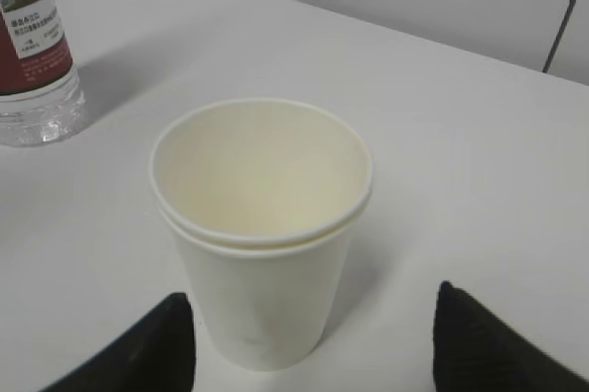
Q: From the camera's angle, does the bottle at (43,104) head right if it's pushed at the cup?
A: yes
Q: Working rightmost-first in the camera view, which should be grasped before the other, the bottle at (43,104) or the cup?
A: the cup
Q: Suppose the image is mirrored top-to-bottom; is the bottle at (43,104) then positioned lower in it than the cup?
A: yes
